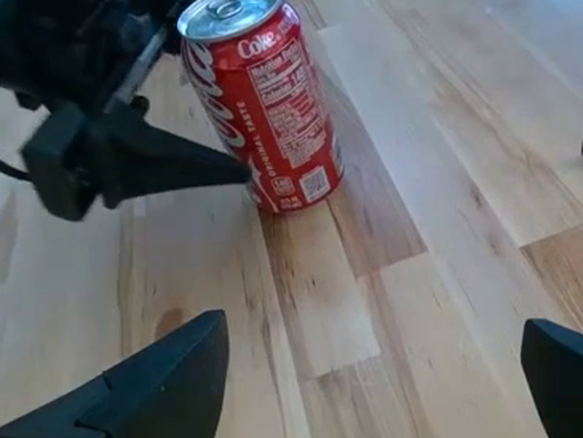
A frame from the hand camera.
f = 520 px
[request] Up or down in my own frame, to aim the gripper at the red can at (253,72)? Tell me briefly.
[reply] It's up.
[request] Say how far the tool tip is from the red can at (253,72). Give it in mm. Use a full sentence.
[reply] From the fingertips, the distance to the red can at (253,72) comes to 184 millimetres.
